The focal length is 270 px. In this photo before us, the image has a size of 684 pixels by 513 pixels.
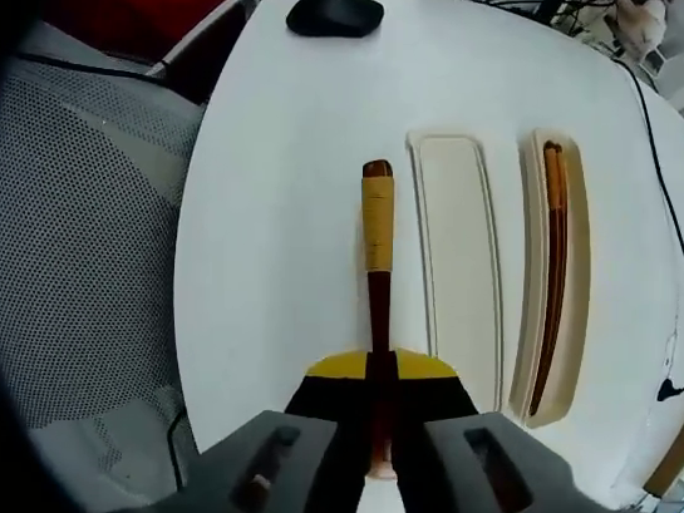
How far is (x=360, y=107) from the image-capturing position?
0.182 m

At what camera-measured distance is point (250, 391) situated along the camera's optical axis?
174mm

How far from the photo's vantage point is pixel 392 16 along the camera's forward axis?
189mm

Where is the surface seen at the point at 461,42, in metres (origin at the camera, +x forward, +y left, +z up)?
(0.179, -0.112, 0.213)

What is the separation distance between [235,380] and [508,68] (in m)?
0.371

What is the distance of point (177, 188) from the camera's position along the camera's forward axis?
20.6cm

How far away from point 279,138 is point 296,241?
3.23 inches

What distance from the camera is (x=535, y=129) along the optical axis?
166 mm

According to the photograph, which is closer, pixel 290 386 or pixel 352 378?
pixel 352 378

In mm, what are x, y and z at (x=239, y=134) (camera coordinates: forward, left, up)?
(191, 88, 97)

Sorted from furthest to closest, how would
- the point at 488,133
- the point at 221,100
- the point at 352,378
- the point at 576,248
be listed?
the point at 221,100
the point at 488,133
the point at 576,248
the point at 352,378

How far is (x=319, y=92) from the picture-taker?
187 millimetres

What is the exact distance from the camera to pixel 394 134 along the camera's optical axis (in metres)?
0.178

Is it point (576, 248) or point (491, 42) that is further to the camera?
point (491, 42)

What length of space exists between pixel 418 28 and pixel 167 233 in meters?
0.312

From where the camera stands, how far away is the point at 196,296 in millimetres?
184

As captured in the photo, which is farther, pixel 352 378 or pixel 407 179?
pixel 407 179

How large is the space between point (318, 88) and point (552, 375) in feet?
0.994

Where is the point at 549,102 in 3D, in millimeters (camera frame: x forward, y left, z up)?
(166, -198, 149)

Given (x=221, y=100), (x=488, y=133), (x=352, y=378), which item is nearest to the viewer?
(x=352, y=378)

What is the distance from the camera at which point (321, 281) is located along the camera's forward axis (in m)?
0.175

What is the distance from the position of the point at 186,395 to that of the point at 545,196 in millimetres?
333

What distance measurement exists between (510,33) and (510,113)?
0.141 metres
